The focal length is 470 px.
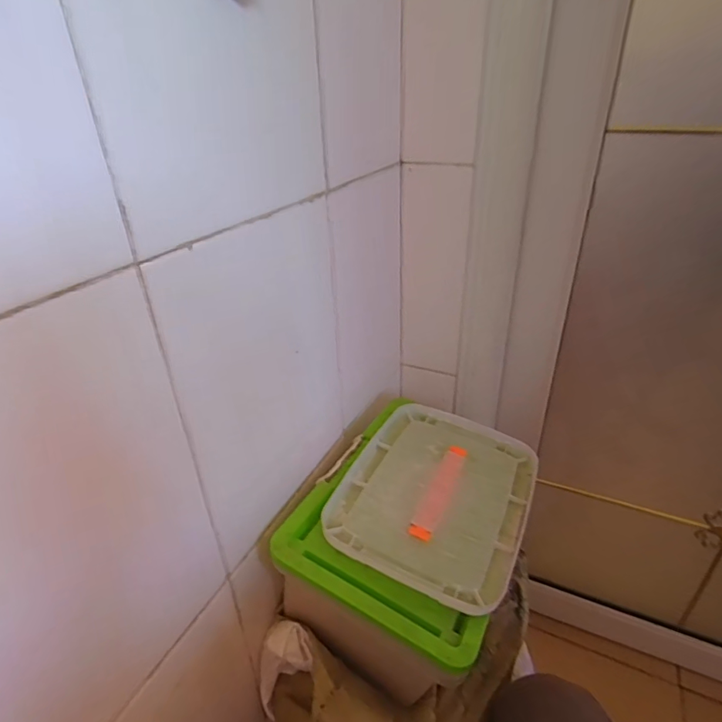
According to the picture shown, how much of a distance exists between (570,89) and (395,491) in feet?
1.760

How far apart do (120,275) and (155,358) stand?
6.8 cm

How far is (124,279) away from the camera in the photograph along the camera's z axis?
0.305 meters

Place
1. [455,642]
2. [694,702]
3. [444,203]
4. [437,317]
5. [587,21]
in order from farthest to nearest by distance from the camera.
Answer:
1. [694,702]
2. [437,317]
3. [444,203]
4. [587,21]
5. [455,642]

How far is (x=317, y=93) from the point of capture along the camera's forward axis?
0.457m

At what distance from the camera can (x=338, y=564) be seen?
19.32 inches

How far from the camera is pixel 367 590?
0.473 metres

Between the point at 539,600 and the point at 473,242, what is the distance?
2.624 feet

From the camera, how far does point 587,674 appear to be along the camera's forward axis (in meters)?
1.016

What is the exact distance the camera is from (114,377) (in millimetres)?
324

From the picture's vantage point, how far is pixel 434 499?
56.7cm

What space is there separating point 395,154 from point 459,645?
0.613 meters

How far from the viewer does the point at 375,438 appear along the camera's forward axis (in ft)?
2.129

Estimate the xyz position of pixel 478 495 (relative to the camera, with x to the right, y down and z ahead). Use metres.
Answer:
(0.146, 0.167, 0.586)

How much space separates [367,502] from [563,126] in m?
0.527

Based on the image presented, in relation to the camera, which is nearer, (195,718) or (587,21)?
(587,21)

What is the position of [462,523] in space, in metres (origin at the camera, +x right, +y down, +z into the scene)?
(0.117, 0.187, 0.542)

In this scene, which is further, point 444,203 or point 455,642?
point 444,203

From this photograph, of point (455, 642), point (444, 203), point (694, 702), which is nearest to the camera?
point (455, 642)

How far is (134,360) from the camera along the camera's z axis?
33.1 centimetres

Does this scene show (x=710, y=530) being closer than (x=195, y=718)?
No

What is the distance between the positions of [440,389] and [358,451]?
0.270 m

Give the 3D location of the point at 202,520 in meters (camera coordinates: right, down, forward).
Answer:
(-0.144, 0.146, 0.430)
